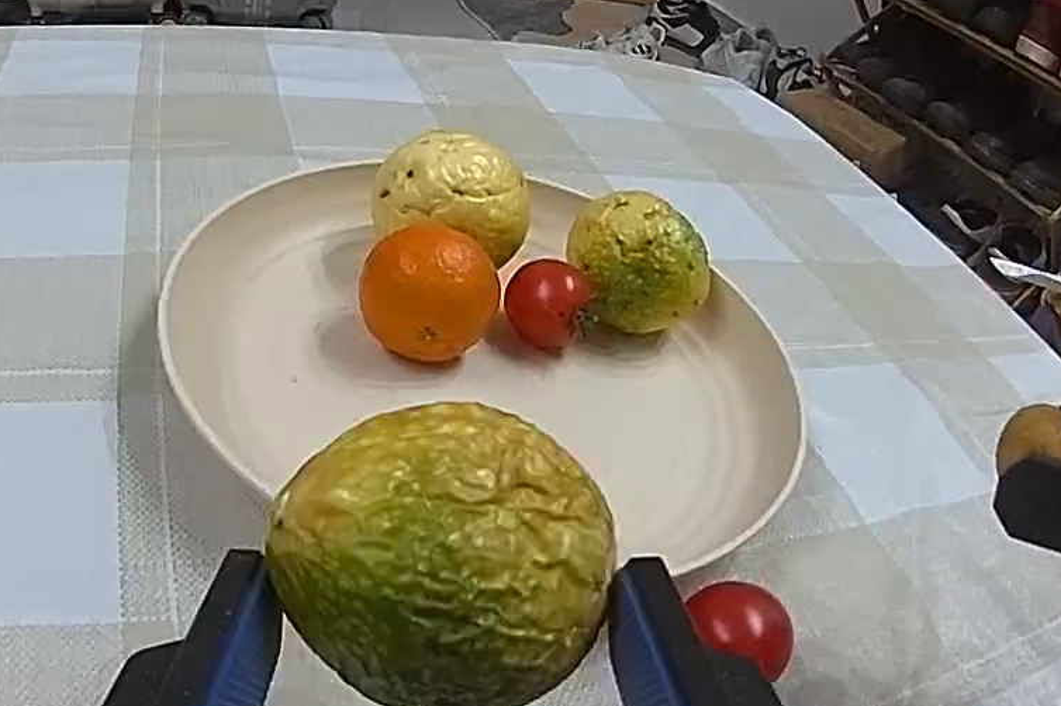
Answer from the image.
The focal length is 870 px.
How wide do my fingers need to spread to hold the wrinkled green-yellow fruit at pixel (438, 549), in cm? 4.4 centimeters
Between the cream plate at pixel (688, 422) and the wrinkled green-yellow fruit at pixel (438, 549), which is at greater depth? the cream plate
